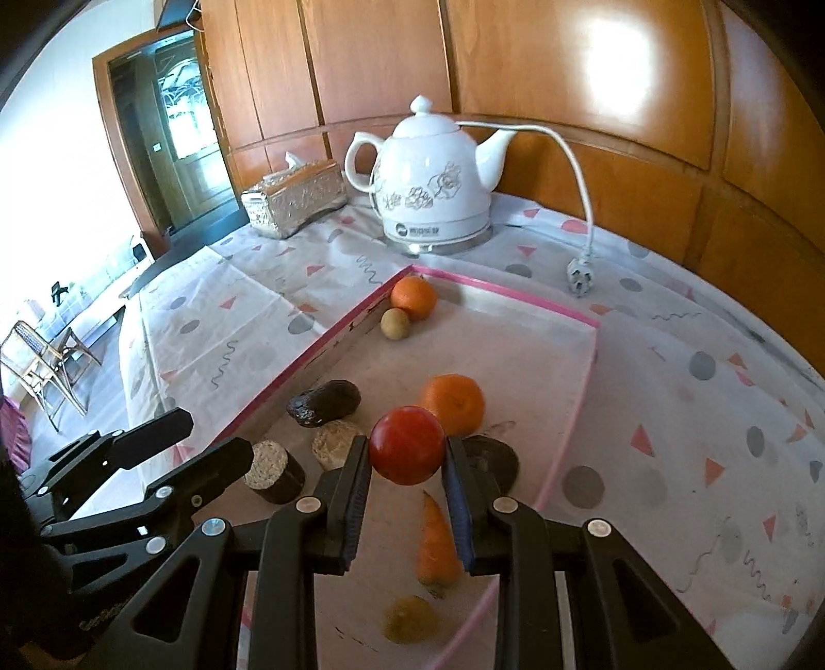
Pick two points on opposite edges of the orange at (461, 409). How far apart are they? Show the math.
True size ~ 4.2 cm
Edge pixels: (435, 377), (478, 430)
Apparent size = sqrt((478 - 435)**2 + (430 - 377)**2) = 68 px
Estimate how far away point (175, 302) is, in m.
0.401
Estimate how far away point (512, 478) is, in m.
0.154
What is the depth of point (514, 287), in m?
0.275
